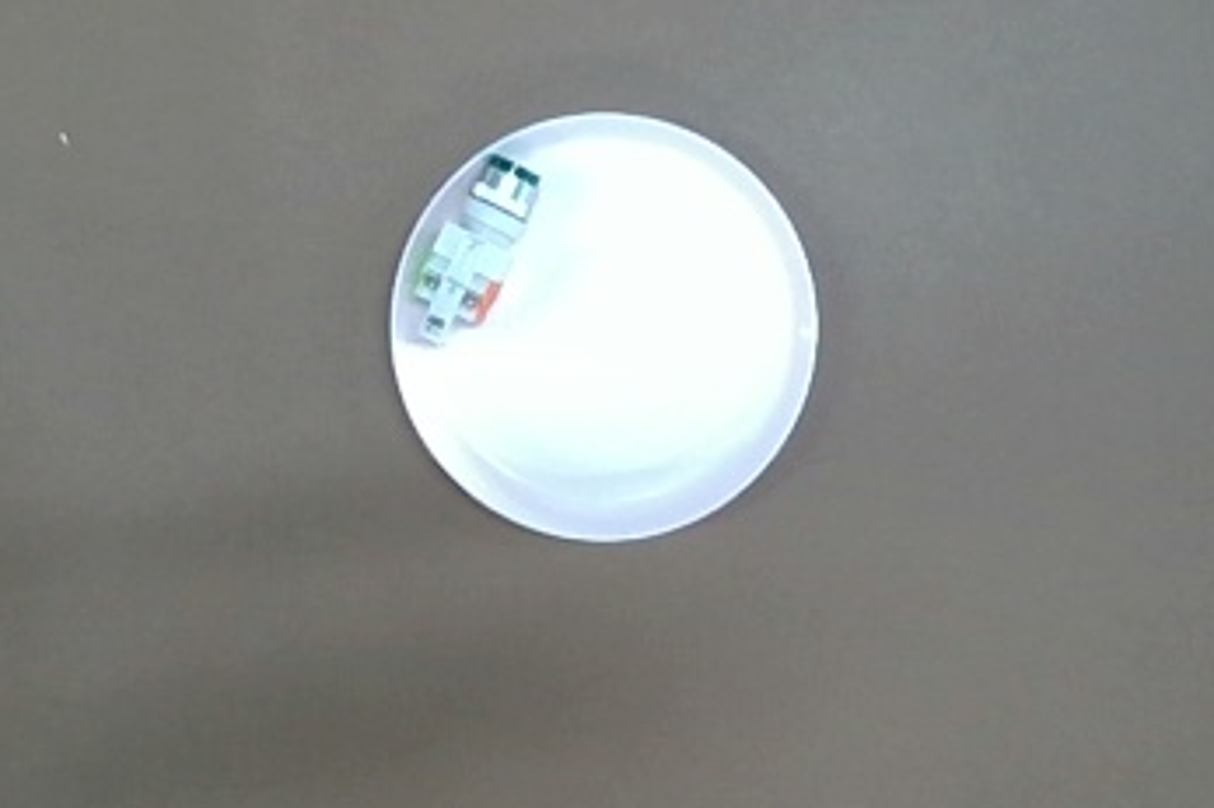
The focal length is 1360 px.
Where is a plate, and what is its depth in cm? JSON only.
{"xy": [631, 379], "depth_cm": 60.2}
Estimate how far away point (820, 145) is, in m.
0.592
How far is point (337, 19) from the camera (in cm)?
58.9
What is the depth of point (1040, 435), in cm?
60.4
